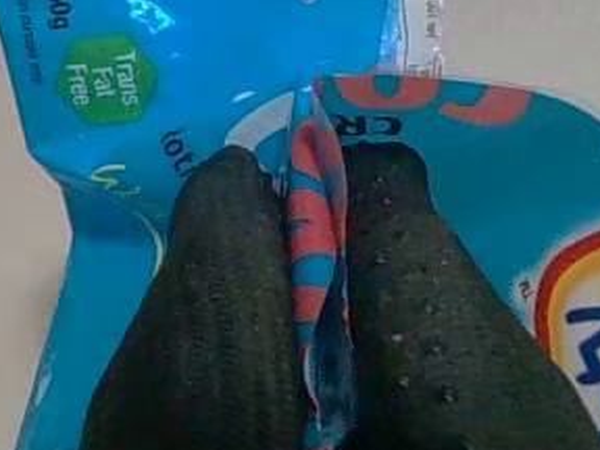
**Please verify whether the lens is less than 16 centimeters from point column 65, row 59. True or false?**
True

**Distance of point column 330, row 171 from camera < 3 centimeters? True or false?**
False

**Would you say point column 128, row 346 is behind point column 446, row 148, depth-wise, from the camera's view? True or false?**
False

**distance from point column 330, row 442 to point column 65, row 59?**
6.2 centimeters

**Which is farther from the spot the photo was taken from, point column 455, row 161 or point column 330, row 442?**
Point column 455, row 161

